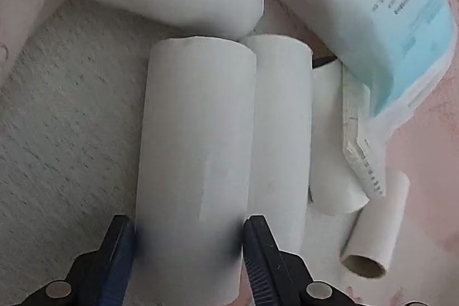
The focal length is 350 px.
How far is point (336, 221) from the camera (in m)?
0.251
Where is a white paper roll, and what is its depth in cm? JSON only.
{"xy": [199, 92], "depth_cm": 12.0}
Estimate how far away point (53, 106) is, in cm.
11.3
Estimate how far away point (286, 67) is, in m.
0.150
